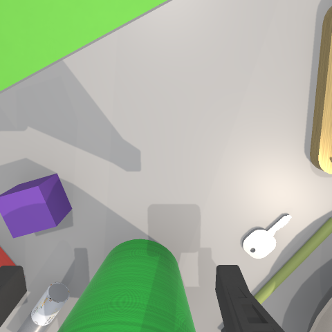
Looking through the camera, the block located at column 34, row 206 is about 16.2 centimetres away.
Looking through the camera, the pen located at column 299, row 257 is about 19.3 centimetres away.
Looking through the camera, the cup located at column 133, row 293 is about 13.1 centimetres away.
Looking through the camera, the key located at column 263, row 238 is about 19.4 centimetres away.
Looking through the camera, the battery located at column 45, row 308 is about 19.5 centimetres away.
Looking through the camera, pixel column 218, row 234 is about 19.7 centimetres away.
